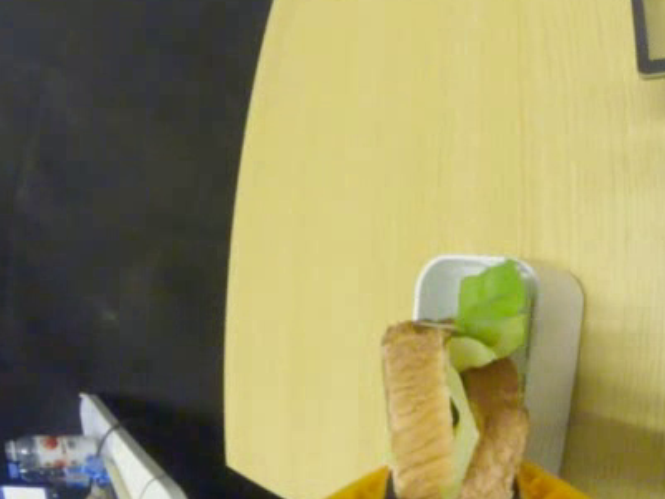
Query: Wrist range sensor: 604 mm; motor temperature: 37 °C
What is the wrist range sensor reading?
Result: 604 mm
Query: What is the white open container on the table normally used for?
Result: Holding or storing things
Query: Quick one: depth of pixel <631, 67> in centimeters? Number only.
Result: 24.9
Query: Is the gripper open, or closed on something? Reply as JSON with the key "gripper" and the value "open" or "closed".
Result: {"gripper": "closed"}
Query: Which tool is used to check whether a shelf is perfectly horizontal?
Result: A spirit level
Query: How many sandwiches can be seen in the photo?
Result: There is one sandwich.
